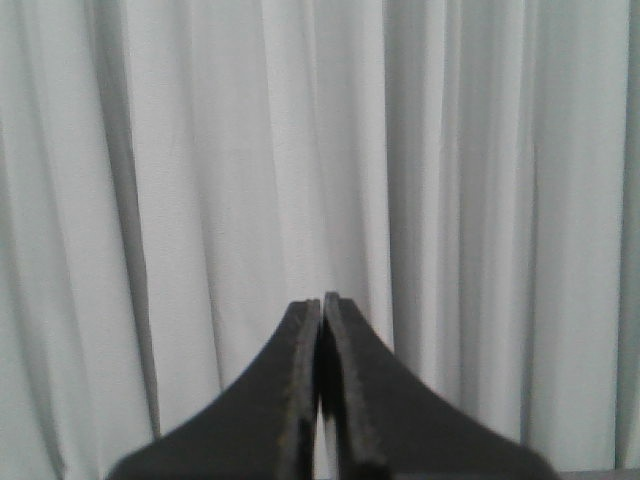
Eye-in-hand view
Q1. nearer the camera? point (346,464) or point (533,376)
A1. point (346,464)

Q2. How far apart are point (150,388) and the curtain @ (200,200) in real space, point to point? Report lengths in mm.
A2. 263

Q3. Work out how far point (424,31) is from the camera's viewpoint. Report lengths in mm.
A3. 646

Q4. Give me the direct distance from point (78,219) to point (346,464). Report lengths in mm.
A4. 633

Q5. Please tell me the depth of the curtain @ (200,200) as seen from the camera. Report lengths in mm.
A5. 645

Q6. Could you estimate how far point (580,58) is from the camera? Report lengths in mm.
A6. 664

